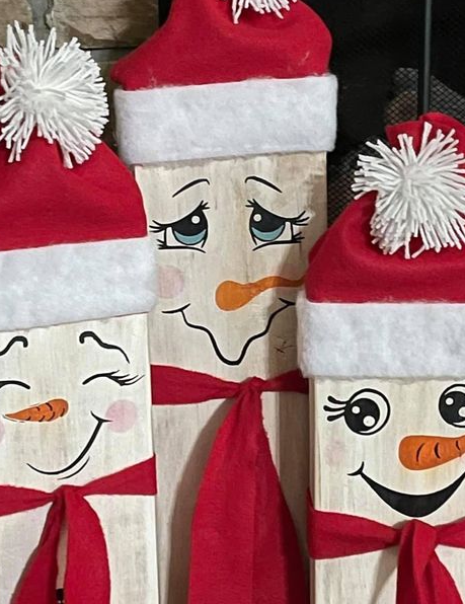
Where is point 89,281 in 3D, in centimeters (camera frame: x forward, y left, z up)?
(114, 13, 2)

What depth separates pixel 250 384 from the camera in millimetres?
1272

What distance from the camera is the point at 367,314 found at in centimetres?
116

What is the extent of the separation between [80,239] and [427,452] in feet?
1.29

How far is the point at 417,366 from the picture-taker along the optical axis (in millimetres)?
1168

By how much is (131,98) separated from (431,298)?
348mm

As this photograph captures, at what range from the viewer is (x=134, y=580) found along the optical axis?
1226 millimetres

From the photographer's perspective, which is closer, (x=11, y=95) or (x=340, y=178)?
(x=11, y=95)

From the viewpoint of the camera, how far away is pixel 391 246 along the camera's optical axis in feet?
3.73

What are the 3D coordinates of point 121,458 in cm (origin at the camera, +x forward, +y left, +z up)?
(120, 11, -15)

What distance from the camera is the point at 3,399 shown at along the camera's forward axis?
1.16 meters

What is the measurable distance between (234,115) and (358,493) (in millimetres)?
389

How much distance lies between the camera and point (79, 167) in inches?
44.9

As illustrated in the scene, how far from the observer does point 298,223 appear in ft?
4.08

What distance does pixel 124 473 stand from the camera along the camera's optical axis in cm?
120

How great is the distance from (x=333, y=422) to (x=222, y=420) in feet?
0.47

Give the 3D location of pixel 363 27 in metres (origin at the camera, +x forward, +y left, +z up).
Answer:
(1.31, -0.14, 0.29)

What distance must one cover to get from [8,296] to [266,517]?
0.38 meters

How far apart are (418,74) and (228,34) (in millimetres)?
211
